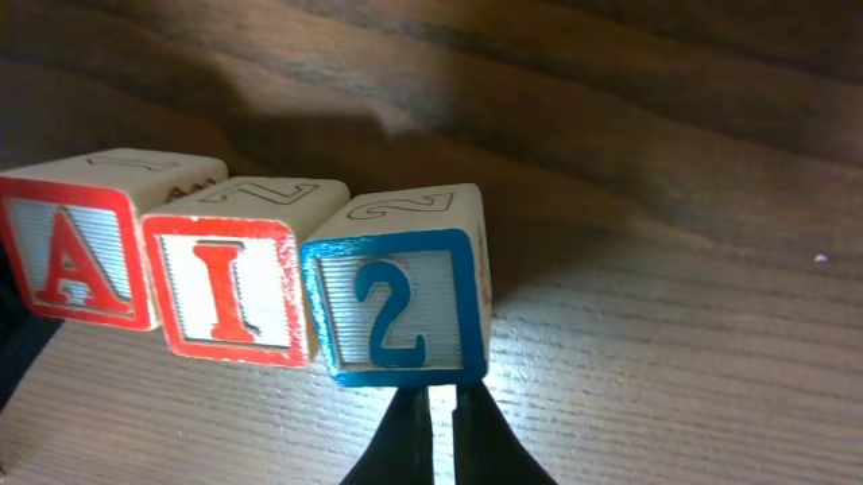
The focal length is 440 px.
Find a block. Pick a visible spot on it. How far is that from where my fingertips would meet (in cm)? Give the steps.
Where the fingertips would meet: pixel (426, 401), depth: about 9.5 cm
Block: pixel (73, 200), depth: about 7.7 cm
Ahead = object depth - fingertip depth = 7.7 - 9.5 = -1.8 cm
Right of the fingertips: about -6.3 cm
Down from the fingertips: about -4.2 cm
Distance = sqrt(ahead^2 + right^2 + down^2) = sqrt((-1.8)^2 + (-6.3)^2 + (-4.2)^2) = 7.8 cm
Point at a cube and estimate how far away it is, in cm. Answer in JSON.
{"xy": [223, 236], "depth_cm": 7.5}
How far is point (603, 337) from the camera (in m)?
0.10
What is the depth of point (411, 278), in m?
0.07
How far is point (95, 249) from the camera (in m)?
0.08
